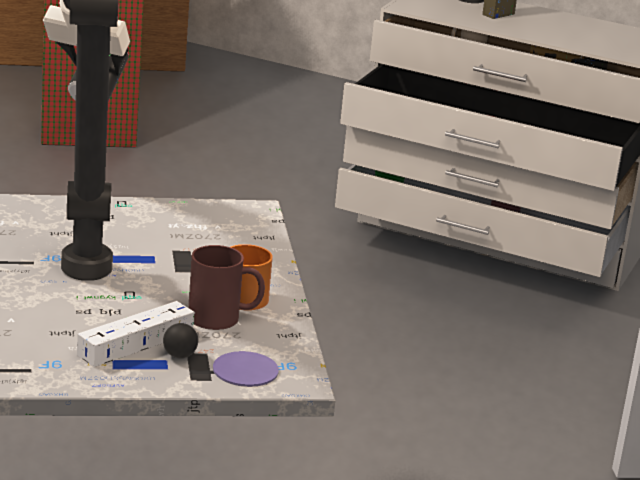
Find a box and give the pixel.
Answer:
(130, 334)

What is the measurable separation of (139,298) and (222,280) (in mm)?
176

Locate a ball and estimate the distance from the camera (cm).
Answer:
(180, 340), 247.4 cm

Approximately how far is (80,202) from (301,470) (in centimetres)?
95.9

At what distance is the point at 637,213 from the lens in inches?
166.07

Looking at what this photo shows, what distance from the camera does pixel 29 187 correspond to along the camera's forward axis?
14.717ft

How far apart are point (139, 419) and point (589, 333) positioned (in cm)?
115.9

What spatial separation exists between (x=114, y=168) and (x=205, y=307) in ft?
6.987

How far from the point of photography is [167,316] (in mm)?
2540

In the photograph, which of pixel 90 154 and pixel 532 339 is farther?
pixel 532 339

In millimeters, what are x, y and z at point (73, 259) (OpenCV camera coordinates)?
(-394, 31, 2690)

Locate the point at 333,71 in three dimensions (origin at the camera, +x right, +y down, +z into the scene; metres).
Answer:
(0.044, -0.549, 5.482)

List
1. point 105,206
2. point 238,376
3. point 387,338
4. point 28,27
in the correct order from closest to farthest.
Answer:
point 238,376 → point 105,206 → point 387,338 → point 28,27

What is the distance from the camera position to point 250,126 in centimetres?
502.3

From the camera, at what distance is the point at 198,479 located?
10.881 feet

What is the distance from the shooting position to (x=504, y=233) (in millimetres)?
4076

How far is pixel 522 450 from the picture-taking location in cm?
352.3

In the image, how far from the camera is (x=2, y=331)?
8.298 ft

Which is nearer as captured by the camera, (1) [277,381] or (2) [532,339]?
(1) [277,381]
